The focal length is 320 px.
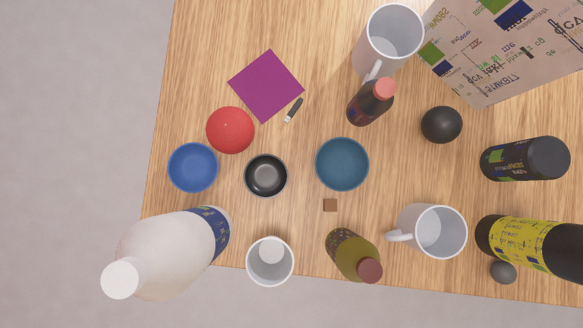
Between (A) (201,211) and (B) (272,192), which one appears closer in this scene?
(A) (201,211)

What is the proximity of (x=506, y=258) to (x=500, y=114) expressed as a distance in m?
0.262

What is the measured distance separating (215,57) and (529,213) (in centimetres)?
64.2

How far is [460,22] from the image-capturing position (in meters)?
0.466

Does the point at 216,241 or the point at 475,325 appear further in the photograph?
the point at 475,325

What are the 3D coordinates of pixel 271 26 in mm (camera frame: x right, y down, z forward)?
(-37, -257, 597)

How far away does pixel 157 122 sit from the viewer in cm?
57.7

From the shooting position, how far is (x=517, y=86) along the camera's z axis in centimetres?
47.9

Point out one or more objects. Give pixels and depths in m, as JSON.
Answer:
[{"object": "can", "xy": [526, 160], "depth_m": 0.473}, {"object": "plug", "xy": [293, 109], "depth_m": 0.576}, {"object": "cube", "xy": [330, 205], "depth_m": 0.553}, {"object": "mug", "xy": [432, 230], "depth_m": 0.573}]

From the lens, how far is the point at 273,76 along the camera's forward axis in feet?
1.927

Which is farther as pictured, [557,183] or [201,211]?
[557,183]

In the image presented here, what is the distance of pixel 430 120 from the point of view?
53.9cm

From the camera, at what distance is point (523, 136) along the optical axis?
1.954 feet

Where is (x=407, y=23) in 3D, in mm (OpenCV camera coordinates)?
(190, -230, 524)

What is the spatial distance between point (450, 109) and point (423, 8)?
0.218 metres

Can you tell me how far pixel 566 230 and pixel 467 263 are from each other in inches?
7.56

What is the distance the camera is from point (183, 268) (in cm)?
31.3

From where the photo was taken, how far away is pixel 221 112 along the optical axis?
0.512m
